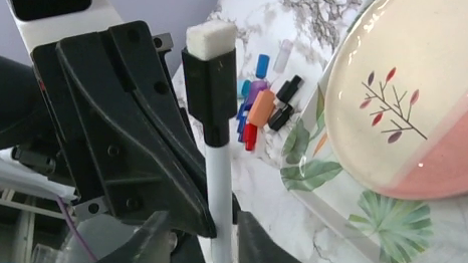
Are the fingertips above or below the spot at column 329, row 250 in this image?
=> Above.
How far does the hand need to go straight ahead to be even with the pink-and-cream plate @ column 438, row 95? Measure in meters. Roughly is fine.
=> 0.14 m.
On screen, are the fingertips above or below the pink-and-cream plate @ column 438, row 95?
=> Below.
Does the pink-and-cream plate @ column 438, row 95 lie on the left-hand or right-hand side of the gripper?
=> Right.
